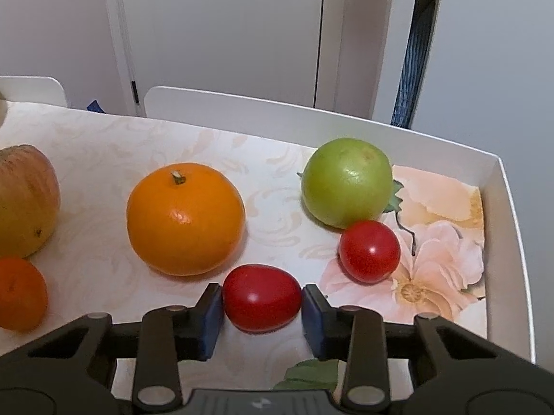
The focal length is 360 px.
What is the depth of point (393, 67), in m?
0.264
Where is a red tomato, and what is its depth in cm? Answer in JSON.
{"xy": [261, 297], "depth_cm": 13.1}
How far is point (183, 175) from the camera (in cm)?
17.0
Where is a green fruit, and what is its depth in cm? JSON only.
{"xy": [346, 176], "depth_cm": 18.4}
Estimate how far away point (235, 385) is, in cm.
14.4
